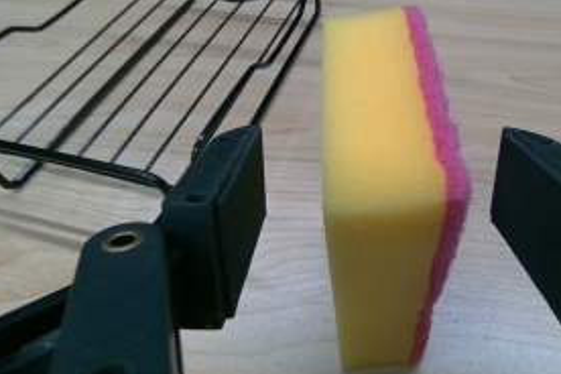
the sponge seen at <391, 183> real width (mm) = 29
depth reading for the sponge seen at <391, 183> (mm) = 87
